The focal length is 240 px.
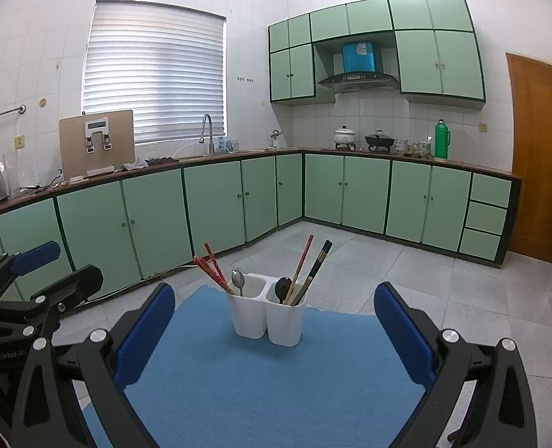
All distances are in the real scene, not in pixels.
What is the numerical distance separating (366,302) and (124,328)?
141.6 centimetres

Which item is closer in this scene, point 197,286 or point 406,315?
point 406,315

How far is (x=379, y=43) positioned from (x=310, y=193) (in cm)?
182.1

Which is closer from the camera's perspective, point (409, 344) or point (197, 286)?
point (409, 344)

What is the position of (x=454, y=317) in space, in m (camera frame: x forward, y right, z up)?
(1.034, 1.015, -0.543)

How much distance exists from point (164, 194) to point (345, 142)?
1776mm

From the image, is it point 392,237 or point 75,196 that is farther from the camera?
point 392,237

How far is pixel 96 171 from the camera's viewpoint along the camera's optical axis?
3.947 feet

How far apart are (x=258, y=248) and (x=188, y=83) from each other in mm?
1642

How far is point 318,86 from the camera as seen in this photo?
7.351ft

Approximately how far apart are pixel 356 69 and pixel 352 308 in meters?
2.156

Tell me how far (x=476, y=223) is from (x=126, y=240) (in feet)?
8.322

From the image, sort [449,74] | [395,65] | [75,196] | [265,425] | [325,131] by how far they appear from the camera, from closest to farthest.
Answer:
[265,425] → [75,196] → [449,74] → [395,65] → [325,131]

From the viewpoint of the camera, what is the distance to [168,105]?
1.794 metres

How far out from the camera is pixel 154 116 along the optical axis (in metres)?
1.734

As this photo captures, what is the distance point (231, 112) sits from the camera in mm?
2297

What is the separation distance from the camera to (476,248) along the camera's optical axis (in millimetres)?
1498

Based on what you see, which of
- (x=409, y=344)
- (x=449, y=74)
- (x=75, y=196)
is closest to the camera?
(x=409, y=344)

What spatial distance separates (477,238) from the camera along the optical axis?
4.835ft

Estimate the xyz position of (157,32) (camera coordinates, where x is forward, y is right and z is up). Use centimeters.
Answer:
(145.3, -105.2, 169.3)

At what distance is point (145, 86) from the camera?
5.181 ft

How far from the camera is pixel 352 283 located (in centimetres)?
149.8

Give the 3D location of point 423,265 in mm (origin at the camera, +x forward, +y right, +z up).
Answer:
(1621, 1146, -327)
